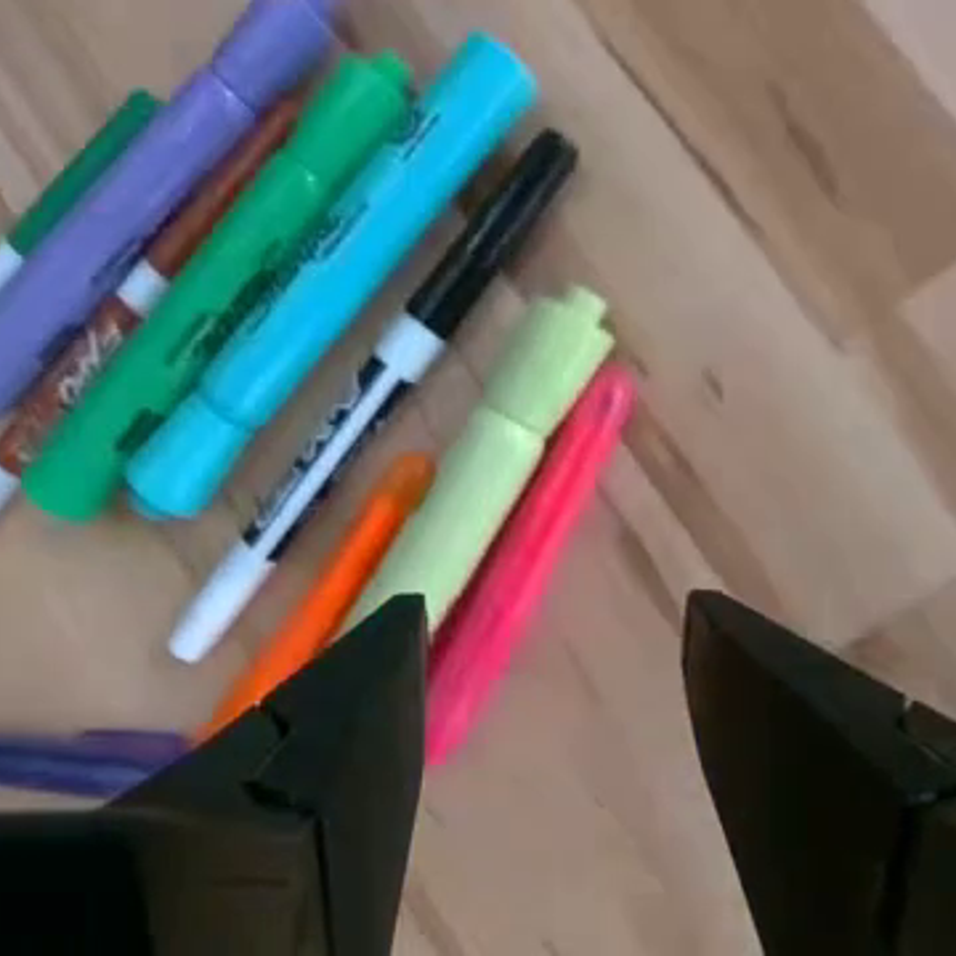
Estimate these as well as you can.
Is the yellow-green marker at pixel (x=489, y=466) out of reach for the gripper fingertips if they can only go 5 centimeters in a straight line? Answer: yes
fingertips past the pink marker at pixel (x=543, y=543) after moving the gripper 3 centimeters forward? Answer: no
